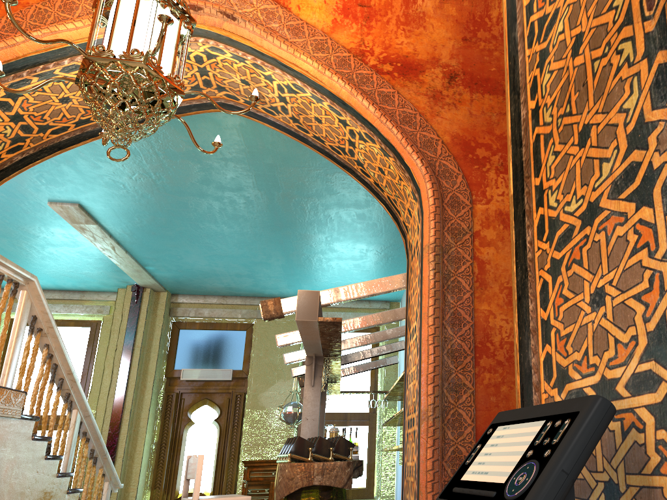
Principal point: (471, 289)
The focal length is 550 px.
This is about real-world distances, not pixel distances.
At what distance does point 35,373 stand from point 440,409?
1013 centimetres

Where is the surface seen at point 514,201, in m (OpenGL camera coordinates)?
(0.15, 0.29, -1.82)

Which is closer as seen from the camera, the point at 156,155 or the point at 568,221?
the point at 568,221

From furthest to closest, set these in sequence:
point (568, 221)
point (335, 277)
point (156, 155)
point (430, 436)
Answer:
point (335, 277), point (156, 155), point (430, 436), point (568, 221)

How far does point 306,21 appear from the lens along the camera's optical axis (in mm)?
4236

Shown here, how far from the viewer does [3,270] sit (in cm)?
515

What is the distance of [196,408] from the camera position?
10.7m

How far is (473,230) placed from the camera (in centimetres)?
409

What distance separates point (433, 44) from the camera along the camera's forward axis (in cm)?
444

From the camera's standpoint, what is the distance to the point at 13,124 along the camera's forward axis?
13.8 feet

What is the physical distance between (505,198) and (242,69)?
2.41 m

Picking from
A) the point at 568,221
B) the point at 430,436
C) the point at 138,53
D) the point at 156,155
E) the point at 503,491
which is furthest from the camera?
the point at 156,155

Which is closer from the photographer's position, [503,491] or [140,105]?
[503,491]

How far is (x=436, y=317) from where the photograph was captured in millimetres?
3760

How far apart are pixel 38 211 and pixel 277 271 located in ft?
11.3

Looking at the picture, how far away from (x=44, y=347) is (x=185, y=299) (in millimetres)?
4963

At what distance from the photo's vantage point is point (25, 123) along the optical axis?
426 cm

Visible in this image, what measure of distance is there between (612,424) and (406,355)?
12.4 ft

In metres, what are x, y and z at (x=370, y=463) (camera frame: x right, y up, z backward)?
(-1.83, -3.42, -10.90)

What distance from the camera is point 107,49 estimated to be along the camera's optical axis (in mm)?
2700

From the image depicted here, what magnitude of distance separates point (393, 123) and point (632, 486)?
3.60m

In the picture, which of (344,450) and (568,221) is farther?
(344,450)

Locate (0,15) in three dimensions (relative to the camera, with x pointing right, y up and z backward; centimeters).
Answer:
(-322, 187, -379)
